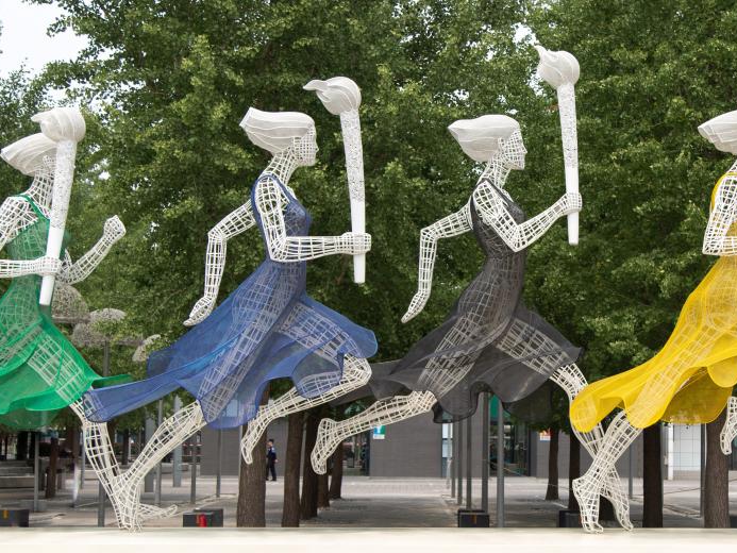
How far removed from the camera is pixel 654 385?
1417cm

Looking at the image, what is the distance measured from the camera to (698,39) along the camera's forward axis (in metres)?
19.6

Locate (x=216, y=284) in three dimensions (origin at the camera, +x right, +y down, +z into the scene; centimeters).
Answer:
(-169, 9, 1516)

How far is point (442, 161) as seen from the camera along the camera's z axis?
19.8 m

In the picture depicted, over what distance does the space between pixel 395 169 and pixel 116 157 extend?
4.36 meters

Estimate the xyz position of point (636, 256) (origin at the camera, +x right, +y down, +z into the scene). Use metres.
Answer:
(3.76, -0.28, 18.67)

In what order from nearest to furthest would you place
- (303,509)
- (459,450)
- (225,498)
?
(303,509) < (459,450) < (225,498)

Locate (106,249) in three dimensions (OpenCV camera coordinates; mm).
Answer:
(-3050, -317, 16037)

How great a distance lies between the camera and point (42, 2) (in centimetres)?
2070

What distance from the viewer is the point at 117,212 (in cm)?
2000

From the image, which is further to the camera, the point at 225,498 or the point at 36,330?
the point at 225,498

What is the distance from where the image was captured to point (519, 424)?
59.7 metres

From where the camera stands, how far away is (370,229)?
746 inches

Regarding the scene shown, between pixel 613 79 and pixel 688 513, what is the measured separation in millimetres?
15121

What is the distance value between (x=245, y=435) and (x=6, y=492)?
2688cm

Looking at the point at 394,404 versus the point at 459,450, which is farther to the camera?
the point at 459,450

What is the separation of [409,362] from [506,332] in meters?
1.17

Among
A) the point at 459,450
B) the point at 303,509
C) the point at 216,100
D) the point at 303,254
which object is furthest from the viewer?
the point at 459,450

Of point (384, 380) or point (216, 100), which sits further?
point (216, 100)

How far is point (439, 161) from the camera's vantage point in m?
19.8

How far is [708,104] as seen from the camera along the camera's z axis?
18.7 metres

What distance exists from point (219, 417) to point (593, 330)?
6.17m

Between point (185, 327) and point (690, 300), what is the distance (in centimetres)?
782
